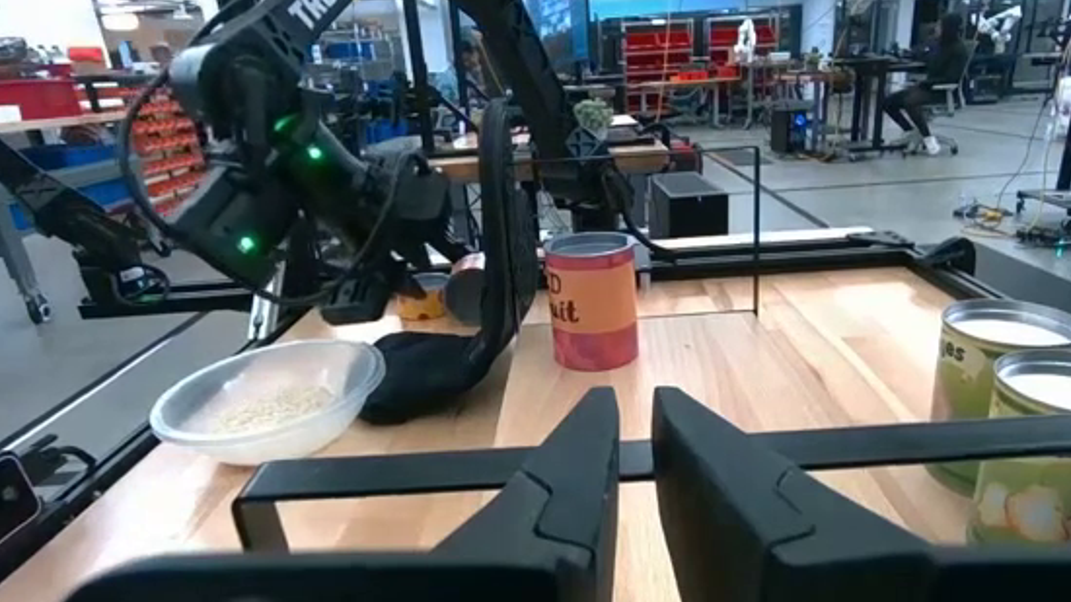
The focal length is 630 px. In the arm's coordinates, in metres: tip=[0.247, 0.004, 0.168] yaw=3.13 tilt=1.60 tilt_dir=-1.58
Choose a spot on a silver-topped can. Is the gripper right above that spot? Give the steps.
Silver-topped can: at (1033, 491)
Spot straight below the gripper: below the picture
Offset right in the picture ~ 0.184 m
Offset up in the picture ~ 0.144 m
Picture right, in the arm's axes = (cos(yaw), sin(yaw)) = (cos(3.13), sin(3.13)) = (-1.000, 0.012)
Picture up, in the arm's axes = (-sin(yaw), cos(yaw)) = (-0.012, -1.000)
Move = offset right * picture right + offset up * picture up = 0.184 * (-1.000, 0.012) + 0.144 * (-0.012, -1.000) = (-0.186, -0.142) m
Target = tip + move = (0.247, 0.004) + (-0.186, -0.142) = (0.061, -0.138) m
Length of the move = sqrt((-0.186)**2 + (-0.142)**2) = 0.234 m
Lined up (within 0.02 m)? 0.234 >= 0.02, so no
